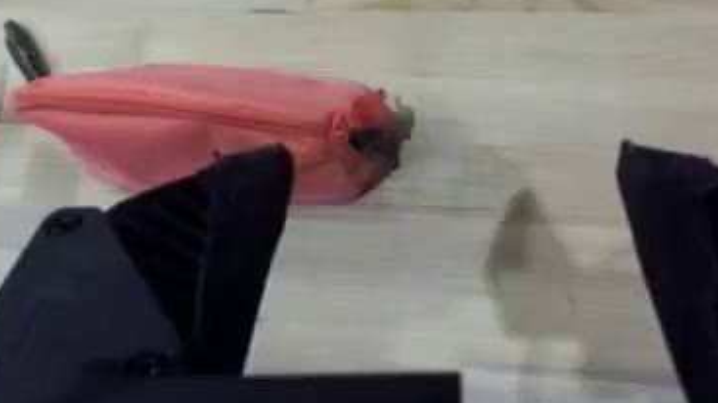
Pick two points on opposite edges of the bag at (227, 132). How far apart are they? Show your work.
Actual size ≈ 23.8 cm
Endpoints: (12, 95), (397, 162)
Apparent size = √((397 − 12)² + (162 − 95)²) = 391 px
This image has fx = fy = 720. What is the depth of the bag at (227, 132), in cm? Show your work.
Distance = focal length × actual size ÷ apparent size = 720 × 23.8 ÷ 391 = 43.8 cm
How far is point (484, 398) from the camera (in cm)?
43.0
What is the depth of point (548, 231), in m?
0.441
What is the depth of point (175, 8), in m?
0.527
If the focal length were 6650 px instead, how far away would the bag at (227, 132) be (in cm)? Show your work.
Distance = focal length × actual size ÷ apparent size = 6650 × 23.8 ÷ 391 = 404.8 cm
